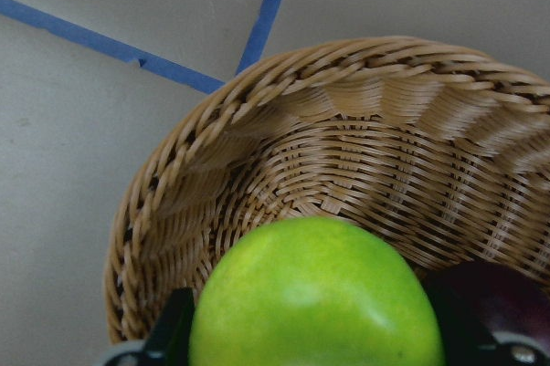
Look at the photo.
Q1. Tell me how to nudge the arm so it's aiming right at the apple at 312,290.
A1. Right 0.000 m, up 0.011 m.

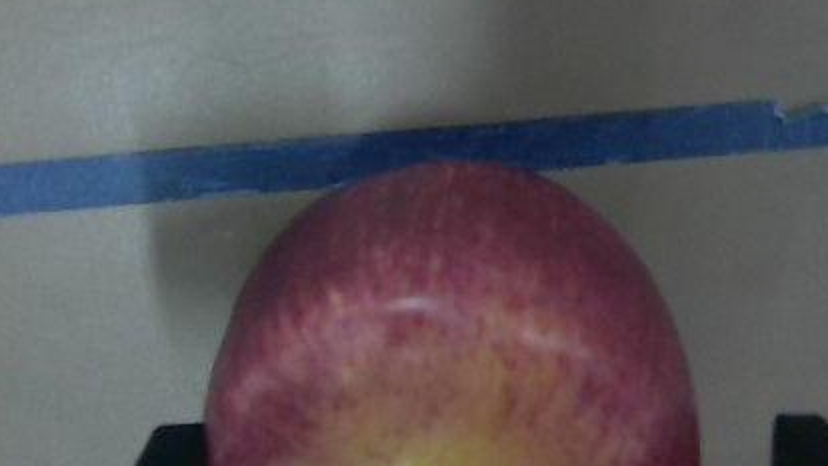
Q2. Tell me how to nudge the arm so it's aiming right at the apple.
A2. Left 0.007 m, up 0.025 m.

